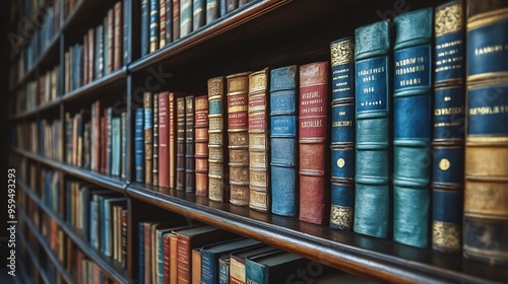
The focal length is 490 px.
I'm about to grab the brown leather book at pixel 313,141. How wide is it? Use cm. 3.8 centimetres wide.
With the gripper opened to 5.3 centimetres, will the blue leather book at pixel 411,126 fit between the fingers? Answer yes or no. Yes
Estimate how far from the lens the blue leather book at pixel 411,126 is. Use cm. Approximately 53.8 centimetres.
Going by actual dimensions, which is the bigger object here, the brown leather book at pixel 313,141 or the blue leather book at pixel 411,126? The blue leather book is bigger in reality.
